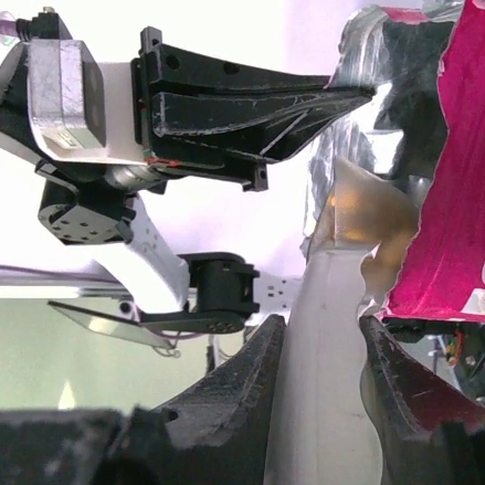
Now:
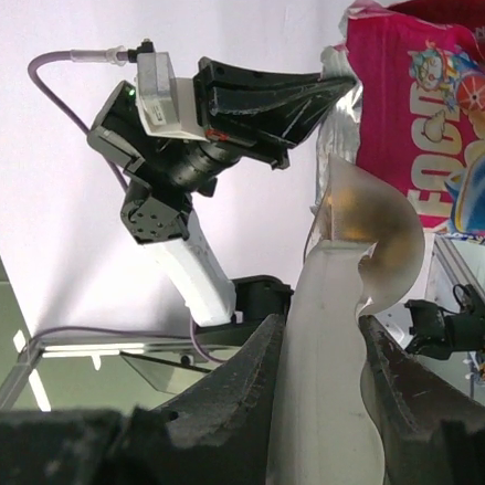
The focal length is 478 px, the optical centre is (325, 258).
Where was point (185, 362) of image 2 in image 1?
[126, 311]
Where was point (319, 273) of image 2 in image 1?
moved
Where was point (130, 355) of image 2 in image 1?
[63, 305]
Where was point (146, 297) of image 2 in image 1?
hidden
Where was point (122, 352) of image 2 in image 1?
[52, 302]
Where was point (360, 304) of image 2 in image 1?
moved
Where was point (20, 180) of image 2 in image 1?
out of view
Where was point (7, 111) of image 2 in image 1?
out of view
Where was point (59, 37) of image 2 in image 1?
out of view
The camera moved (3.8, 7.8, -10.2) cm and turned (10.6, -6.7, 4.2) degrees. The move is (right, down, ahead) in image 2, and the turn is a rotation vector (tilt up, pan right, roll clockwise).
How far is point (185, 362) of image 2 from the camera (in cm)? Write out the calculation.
Same point in image 1: (126, 311)
Lens distortion: small
Without the rotation = (126, 311) rotated by (-10.6, 6.7, -4.2) degrees = (190, 412)
Disparity in y = 412 - 362 = 50 px
Pixels from centre = 412 - 258 = 154 px
Depth = (focal length * move down - pixels from centre * move ahead) / disparity = (478 * 7.8 - 154 * (-10.2)) / 50 = (3728.4 - (-1570.8)) / 50 = 5299.2 / 50 = 106.0 cm
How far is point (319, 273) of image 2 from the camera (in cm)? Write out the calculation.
Same point in image 1: it moved, so can't triangulate
Depth: about 15.3 cm
